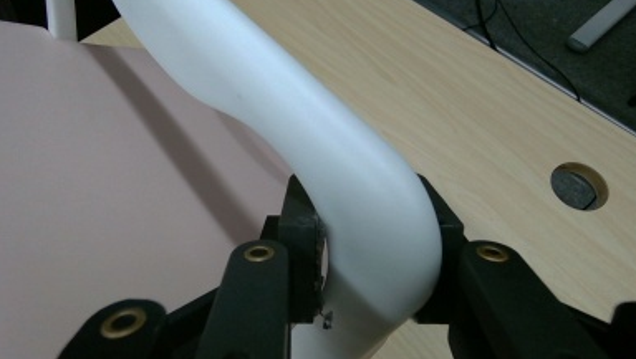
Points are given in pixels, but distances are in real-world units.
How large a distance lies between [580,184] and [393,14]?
0.28 meters

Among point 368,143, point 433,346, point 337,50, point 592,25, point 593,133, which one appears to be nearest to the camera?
point 368,143

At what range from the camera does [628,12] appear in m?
1.20

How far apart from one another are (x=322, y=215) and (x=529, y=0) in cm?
156.6

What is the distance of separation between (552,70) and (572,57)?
0.09m

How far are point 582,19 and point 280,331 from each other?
1594 millimetres

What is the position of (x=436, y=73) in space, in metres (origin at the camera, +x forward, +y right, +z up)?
(0.399, 0.132, 0.119)

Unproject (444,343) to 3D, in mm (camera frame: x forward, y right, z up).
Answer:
(285, 101, -130)

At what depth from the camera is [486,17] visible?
126.0cm

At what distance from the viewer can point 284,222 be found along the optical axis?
7.8 cm

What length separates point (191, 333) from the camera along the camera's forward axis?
66 millimetres

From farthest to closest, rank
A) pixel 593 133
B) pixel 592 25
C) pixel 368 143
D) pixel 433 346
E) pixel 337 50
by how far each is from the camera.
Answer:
pixel 592 25 > pixel 337 50 > pixel 593 133 > pixel 433 346 > pixel 368 143

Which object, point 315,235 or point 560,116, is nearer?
point 315,235

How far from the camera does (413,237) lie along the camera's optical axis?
0.07m

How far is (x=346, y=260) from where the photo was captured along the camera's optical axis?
80 millimetres

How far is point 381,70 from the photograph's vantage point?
0.41 metres

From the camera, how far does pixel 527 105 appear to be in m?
0.37

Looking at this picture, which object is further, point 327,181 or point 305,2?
point 305,2

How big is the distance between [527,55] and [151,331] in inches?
55.20

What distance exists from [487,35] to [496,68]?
0.99 metres

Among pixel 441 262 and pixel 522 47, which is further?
pixel 522 47

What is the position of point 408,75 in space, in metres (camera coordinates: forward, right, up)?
(0.401, 0.101, 0.117)

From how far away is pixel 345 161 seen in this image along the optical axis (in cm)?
7.4
